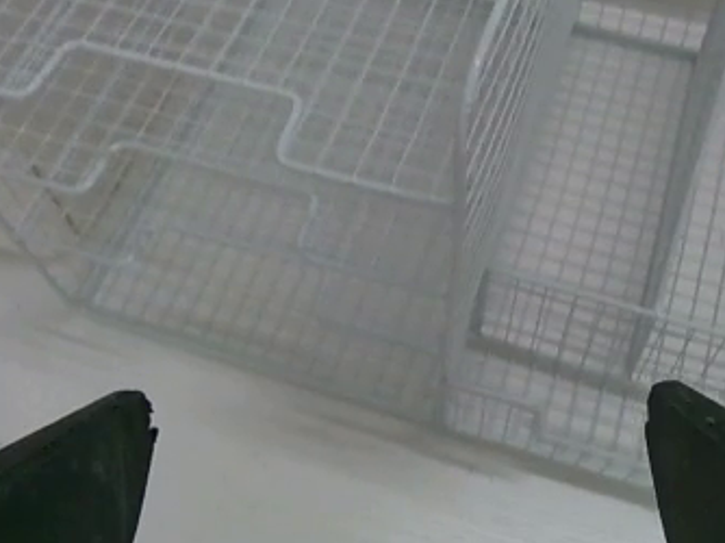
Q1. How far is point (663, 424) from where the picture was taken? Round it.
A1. Roughly 14 cm

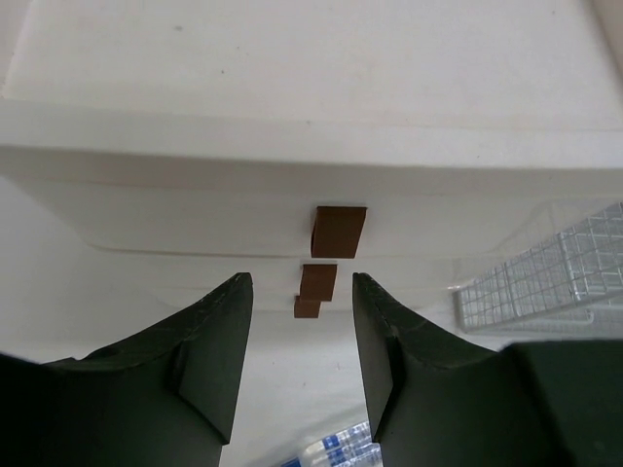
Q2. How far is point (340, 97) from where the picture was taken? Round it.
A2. Roughly 14 cm

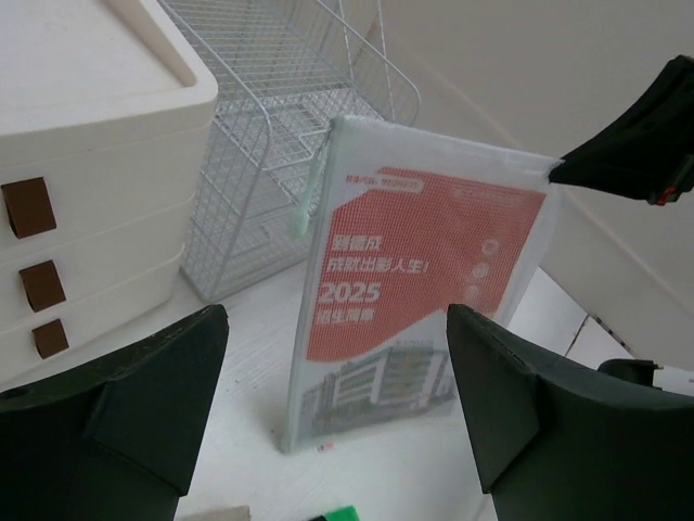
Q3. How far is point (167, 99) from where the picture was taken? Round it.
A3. Roughly 27 cm

